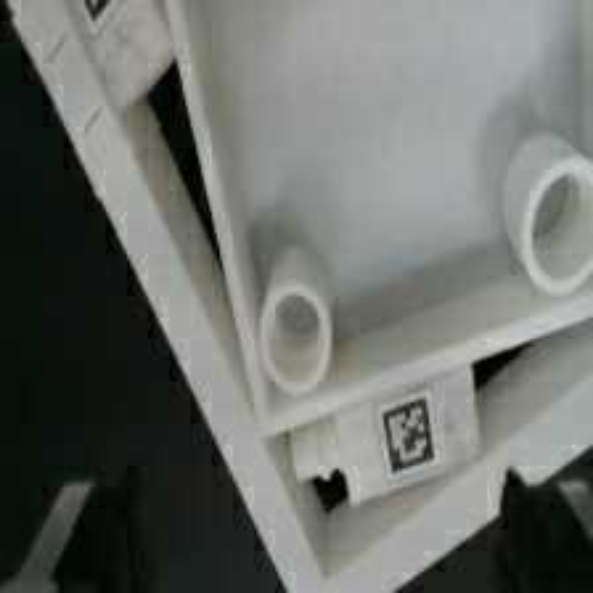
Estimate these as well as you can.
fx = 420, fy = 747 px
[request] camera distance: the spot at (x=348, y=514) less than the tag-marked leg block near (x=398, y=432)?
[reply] Nope.
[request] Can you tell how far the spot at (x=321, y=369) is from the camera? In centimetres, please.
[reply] It's about 19.2 centimetres away.
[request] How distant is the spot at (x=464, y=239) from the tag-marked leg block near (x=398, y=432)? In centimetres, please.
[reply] About 6.1 centimetres, straight-line.
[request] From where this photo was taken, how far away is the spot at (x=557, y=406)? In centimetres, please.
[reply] Depth: 18.6 centimetres.
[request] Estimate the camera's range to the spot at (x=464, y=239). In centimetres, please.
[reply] The camera is 20.1 centimetres from the spot at (x=464, y=239).
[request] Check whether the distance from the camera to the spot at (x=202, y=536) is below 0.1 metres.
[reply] Nope.
